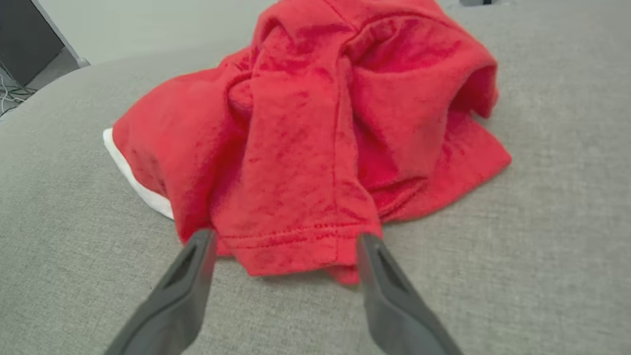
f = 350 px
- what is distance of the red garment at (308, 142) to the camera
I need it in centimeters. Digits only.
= 14.3
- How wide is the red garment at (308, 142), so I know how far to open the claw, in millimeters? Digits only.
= 106
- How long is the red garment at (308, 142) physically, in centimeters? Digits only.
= 16.0
